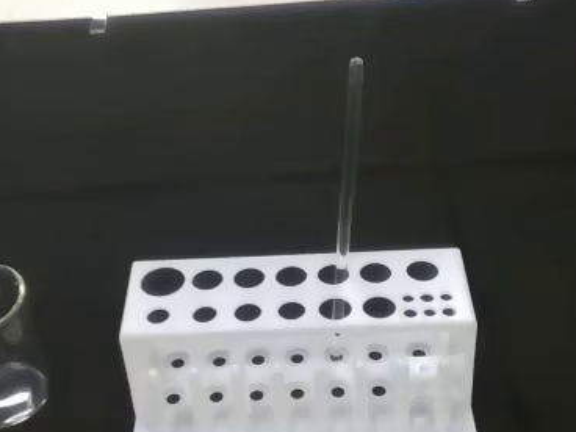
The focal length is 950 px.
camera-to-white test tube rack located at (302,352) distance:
62.8 centimetres
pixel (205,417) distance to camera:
64.1 centimetres
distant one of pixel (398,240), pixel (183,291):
Pixel (398,240)
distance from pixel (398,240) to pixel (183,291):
23.0 centimetres
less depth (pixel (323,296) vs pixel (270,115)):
Pixel (323,296)
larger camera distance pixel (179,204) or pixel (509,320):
Pixel (179,204)
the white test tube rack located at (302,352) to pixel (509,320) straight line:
18.7 centimetres
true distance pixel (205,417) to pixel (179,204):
26.0 centimetres
